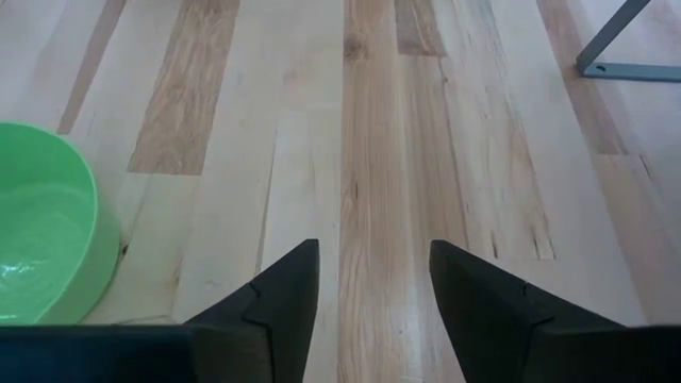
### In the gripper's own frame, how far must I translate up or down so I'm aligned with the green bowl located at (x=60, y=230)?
3.1 centimetres down

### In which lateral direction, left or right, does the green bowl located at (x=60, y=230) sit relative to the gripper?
left

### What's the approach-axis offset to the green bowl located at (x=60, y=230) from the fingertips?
7.7 centimetres

